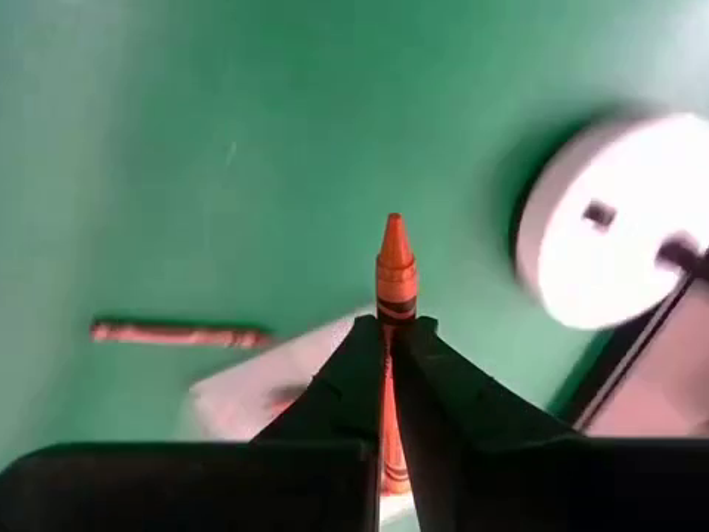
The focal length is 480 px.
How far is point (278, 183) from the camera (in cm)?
23.0
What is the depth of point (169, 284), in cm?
23.8
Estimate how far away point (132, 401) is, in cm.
26.3
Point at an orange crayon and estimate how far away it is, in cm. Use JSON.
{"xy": [395, 257], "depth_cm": 9.6}
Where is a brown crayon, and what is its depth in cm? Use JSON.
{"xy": [110, 331], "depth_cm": 23.5}
